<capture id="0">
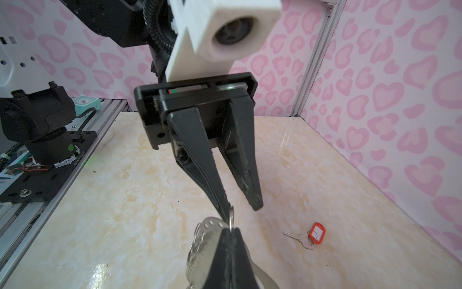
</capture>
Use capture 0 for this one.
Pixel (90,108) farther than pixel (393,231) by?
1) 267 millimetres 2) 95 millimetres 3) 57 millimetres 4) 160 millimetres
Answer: 4
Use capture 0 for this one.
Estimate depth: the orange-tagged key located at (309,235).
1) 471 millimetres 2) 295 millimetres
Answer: 2
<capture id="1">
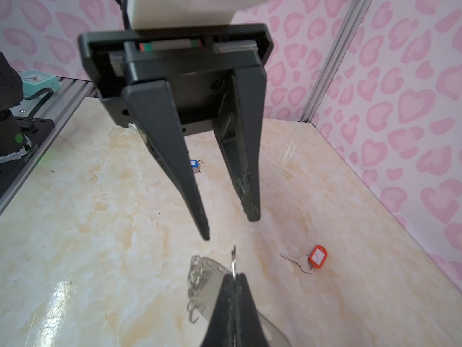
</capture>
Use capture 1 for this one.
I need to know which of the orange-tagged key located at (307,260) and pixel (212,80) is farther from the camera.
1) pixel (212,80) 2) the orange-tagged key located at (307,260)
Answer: 2
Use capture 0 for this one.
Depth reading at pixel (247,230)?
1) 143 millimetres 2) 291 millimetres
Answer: 2
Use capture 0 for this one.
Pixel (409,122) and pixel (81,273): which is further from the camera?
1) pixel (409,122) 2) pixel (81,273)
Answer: 1
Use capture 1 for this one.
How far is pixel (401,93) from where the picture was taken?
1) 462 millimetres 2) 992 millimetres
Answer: 1
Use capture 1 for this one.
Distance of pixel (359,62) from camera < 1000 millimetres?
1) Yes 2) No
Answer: 1
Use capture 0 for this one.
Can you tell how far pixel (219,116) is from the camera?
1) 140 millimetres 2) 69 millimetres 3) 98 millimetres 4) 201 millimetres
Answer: 1
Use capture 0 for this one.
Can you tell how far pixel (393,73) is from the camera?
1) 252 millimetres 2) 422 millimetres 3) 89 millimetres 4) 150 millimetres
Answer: 2
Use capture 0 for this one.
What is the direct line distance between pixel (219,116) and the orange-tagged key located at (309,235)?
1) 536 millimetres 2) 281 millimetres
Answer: 2
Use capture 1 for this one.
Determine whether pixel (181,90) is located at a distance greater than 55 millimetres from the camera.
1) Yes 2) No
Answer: 1
